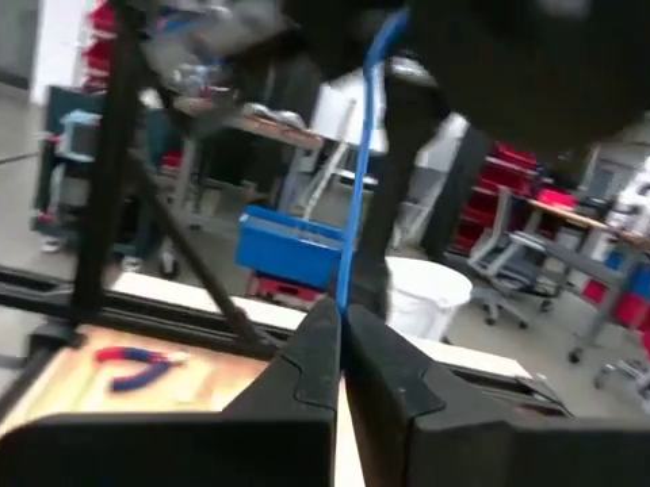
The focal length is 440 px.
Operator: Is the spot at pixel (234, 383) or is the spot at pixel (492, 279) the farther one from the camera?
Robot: The spot at pixel (492, 279).
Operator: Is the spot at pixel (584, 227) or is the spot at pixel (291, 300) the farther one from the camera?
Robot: The spot at pixel (584, 227).
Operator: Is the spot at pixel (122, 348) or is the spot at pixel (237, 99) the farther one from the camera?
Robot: The spot at pixel (122, 348).
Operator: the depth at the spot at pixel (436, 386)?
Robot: 0.066 m.
